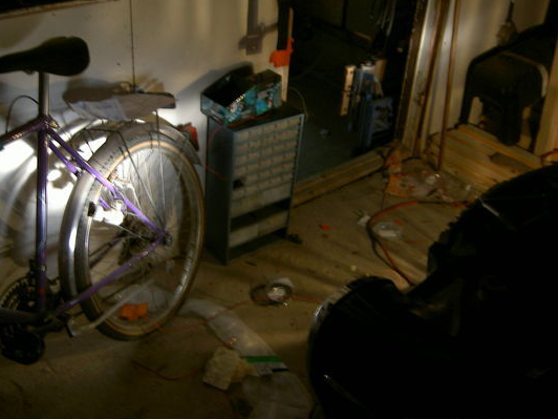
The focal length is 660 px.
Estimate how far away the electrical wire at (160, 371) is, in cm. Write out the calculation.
Edge pixels: (133, 365), (196, 374)
Actual size ≈ 19.3 cm
Size in the image = √((196 − 133)² + (374 − 365)²) = 64 px
Depth = focal length × actual size / size in the image = 660 × 19.3 / 64 = 199.0 cm
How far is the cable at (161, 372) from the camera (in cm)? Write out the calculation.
Edge pixels: (133, 365), (196, 374)
Actual size ≈ 19.3 cm
Size in the image = √((196 − 133)² + (374 − 365)²) = 64 px
Depth = focal length × actual size / size in the image = 660 × 19.3 / 64 = 199.0 cm
